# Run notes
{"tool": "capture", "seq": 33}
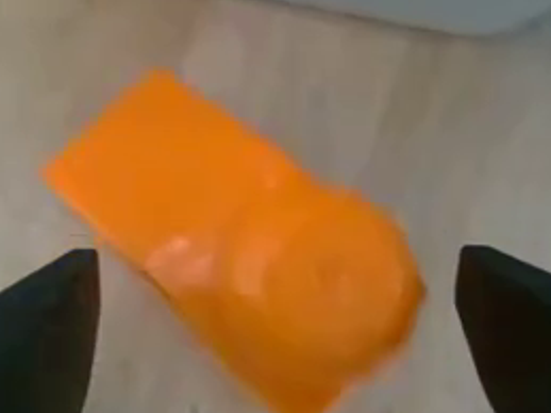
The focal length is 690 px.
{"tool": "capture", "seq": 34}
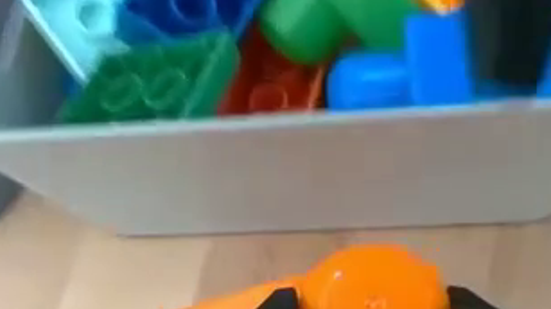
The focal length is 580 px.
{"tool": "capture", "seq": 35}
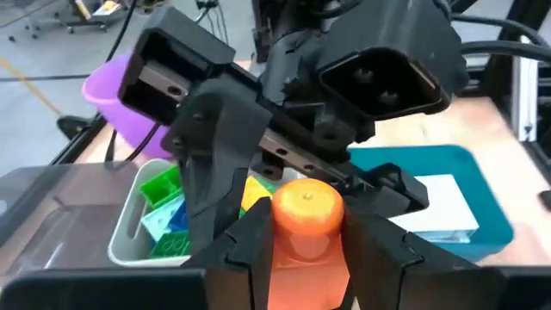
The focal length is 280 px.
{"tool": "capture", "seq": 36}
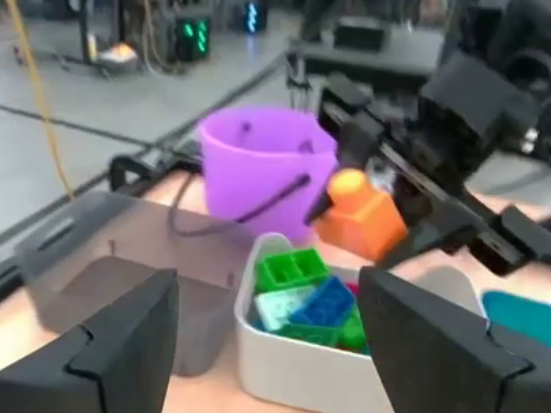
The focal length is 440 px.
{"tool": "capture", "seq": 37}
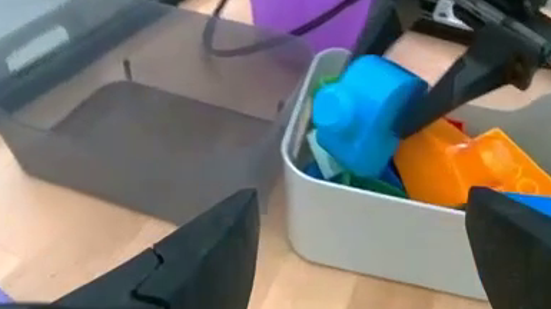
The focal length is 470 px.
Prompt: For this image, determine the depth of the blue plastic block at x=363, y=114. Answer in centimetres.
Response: 25.3 cm.

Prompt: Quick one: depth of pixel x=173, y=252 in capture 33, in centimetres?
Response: 11.8 cm.

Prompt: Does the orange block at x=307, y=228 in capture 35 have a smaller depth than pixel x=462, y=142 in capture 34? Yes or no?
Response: Yes.

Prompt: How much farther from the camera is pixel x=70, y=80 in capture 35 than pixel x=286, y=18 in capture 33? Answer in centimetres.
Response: 259.9 cm.

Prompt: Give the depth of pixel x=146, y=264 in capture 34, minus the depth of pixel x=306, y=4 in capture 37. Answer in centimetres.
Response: -18.7 cm.

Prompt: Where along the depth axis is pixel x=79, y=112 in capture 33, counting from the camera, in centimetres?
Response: 14.5 cm.

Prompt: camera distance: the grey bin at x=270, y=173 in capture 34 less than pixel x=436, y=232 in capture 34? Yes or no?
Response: Yes.

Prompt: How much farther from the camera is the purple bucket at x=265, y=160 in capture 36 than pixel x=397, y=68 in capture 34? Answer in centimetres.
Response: 32.9 cm.

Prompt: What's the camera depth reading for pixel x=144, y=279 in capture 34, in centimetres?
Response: 20.1 cm.

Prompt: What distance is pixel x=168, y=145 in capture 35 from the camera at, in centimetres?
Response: 13.5 cm.

